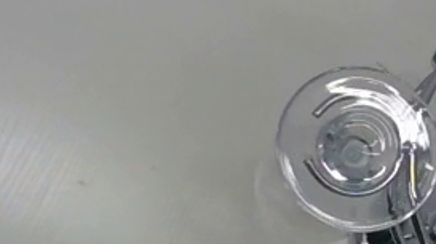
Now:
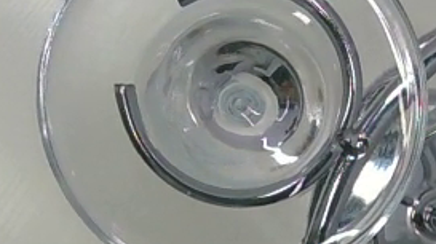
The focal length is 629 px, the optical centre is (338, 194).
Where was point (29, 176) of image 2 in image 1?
out of view
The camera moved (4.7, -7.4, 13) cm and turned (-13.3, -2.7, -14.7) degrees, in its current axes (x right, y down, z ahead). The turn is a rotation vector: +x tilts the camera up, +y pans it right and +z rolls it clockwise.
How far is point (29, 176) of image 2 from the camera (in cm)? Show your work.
Match in image 1: out of view, so can't triangulate
Estimated depth ≈ 36.3 cm
